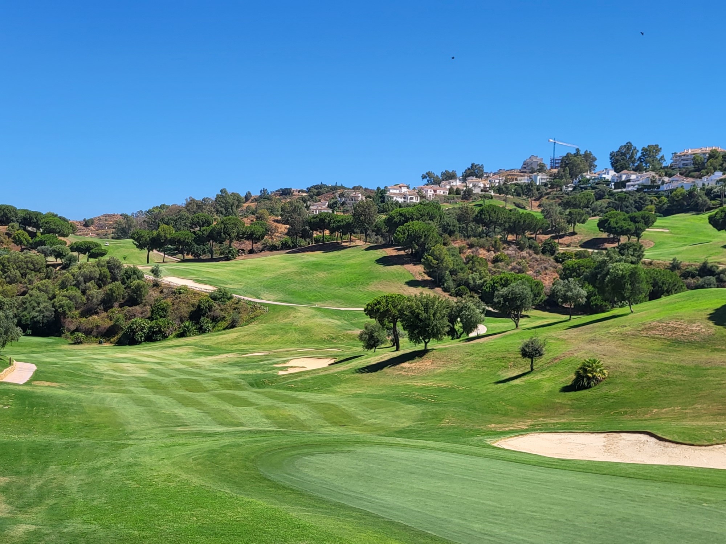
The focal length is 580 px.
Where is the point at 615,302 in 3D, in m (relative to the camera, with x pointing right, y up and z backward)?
(33.05, -3.97, -76.19)

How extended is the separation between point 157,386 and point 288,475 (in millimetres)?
35417

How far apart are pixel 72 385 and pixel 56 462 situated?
3004cm

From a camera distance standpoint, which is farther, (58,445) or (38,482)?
(58,445)

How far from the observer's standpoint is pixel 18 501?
17656 mm

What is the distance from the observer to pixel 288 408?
44.1 metres

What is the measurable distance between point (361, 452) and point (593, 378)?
23557 mm

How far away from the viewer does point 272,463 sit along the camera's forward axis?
2523 cm

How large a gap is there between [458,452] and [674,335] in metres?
30.9

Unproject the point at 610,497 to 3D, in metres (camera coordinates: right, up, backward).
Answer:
(8.50, -7.74, -19.94)

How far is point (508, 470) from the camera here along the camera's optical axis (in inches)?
966

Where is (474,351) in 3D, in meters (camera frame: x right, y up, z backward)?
(11.65, -8.29, -60.47)

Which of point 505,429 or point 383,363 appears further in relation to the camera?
point 383,363

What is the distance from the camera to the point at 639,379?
43.0 m

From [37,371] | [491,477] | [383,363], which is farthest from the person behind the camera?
[383,363]

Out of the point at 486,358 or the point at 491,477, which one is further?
the point at 486,358

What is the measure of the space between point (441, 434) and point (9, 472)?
77.3 feet

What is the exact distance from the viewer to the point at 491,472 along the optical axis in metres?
24.0

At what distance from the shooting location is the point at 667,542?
15.3 m

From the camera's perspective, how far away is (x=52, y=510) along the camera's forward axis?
16.8 meters

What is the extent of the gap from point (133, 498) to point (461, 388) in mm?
35690

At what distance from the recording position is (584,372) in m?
44.2

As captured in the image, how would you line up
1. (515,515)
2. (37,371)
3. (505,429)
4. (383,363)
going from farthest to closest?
1. (383,363)
2. (37,371)
3. (505,429)
4. (515,515)
